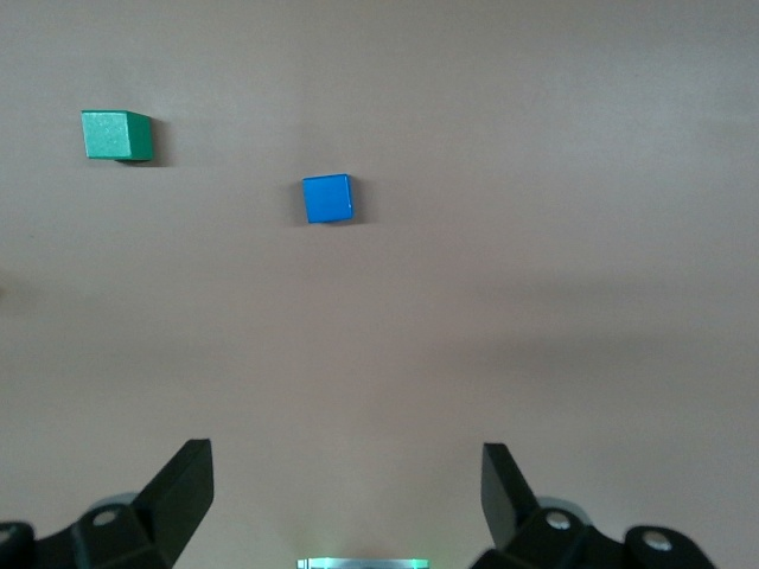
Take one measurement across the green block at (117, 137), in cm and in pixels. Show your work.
Actual size: about 5.1 cm
Edges: (117, 110), (117, 160)
Apparent size = 160 - 110 = 50 px
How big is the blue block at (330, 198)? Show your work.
Actual size: about 5.2 cm
Edges: (305, 201), (352, 196)
Apparent size = sqrt((352 - 305)^2 + (201 - 196)^2) = 47 px
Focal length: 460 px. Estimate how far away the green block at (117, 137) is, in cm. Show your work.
Depth = focal length * actual size / apparent size = 460 * 5.1 / 50 = 46.9 cm
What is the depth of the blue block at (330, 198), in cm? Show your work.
Depth = focal length * actual size / apparent size = 460 * 5.2 / 47 = 50.9 cm
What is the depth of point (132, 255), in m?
0.564
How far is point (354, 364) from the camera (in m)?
0.599
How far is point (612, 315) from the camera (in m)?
0.590
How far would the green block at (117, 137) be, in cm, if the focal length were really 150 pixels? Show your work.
Depth = focal length * actual size / apparent size = 150 * 5.1 / 50 = 15.3 cm
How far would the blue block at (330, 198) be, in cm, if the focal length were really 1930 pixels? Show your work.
Depth = focal length * actual size / apparent size = 1930 * 5.2 / 47 = 213.5 cm
